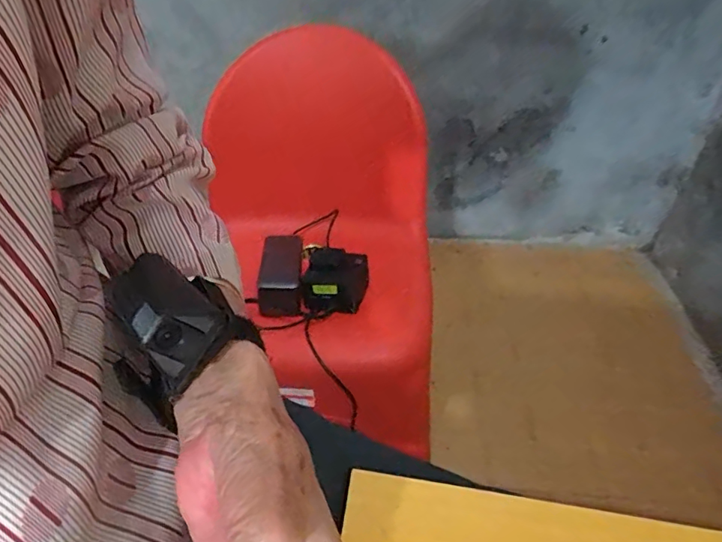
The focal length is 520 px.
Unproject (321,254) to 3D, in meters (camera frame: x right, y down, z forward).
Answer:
(-0.056, -0.021, 0.696)

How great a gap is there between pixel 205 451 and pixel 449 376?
0.834 m

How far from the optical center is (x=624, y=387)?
97.1cm

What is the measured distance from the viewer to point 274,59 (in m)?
0.784

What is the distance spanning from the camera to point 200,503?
0.199m

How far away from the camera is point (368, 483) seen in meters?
0.292

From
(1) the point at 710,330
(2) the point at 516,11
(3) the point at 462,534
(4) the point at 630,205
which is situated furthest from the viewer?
(4) the point at 630,205

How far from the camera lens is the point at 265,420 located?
19.9cm

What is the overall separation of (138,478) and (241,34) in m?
0.895

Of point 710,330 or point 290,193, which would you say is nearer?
point 290,193

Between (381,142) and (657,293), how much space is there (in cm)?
76.2

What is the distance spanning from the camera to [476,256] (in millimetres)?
1224

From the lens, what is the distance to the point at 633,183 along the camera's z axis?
1.153m

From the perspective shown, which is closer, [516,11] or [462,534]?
[462,534]

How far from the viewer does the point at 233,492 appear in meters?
0.176

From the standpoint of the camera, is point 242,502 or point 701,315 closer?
point 242,502

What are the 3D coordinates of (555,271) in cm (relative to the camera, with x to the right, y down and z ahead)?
(44.1, 0.6, 126.0)

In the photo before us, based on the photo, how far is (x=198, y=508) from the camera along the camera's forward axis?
0.199 metres

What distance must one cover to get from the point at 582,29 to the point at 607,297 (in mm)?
531

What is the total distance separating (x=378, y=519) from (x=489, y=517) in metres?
0.059

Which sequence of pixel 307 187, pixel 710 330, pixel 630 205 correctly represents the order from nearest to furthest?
pixel 307 187 < pixel 710 330 < pixel 630 205

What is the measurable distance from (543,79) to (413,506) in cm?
103.3

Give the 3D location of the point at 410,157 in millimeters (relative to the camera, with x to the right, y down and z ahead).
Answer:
(62, -150, 719)
